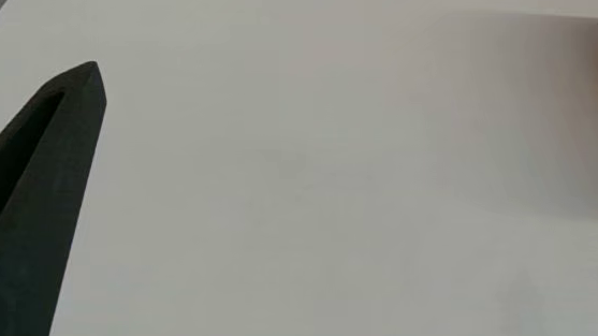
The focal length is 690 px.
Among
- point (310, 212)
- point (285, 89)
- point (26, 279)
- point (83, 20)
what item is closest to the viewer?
point (26, 279)

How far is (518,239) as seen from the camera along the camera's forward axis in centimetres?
36.0

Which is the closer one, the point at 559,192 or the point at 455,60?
the point at 559,192

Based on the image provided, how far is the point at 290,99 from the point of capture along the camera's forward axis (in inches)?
16.98

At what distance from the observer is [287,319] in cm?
32.1

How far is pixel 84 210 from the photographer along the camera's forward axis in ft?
1.18

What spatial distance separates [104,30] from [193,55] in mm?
68

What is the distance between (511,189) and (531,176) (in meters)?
0.02

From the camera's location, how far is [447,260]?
1.143 feet

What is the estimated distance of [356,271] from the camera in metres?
0.34

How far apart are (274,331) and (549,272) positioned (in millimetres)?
140

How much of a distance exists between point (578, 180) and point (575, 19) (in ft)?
0.59

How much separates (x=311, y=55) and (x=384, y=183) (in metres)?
0.12

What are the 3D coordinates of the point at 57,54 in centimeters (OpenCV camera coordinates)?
(-15.7, -7.5, 45.2)

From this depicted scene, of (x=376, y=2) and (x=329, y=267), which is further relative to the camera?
(x=376, y=2)

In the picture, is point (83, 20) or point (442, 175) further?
point (83, 20)

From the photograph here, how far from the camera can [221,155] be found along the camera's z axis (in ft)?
1.29

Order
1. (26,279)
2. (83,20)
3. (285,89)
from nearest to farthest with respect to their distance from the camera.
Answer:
(26,279), (285,89), (83,20)

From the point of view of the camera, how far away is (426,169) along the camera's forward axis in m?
0.40

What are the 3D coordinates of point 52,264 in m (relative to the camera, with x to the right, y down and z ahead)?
(-0.033, 0.013, 0.096)

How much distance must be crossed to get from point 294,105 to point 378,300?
0.479ft

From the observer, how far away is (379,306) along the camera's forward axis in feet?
1.08

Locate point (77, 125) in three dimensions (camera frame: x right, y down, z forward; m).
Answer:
(-0.033, -0.007, 0.105)
